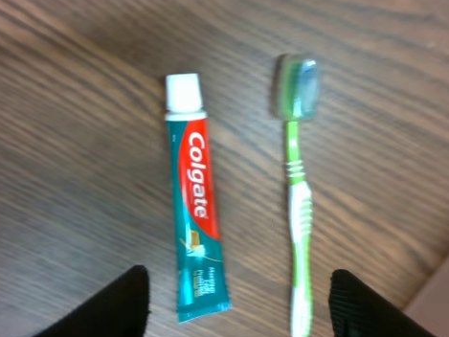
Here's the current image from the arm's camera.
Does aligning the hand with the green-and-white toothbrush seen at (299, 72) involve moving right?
yes
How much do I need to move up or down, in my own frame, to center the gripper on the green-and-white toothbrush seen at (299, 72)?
up by 47 mm
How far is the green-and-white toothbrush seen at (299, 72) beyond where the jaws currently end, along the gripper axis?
roughly 98 mm
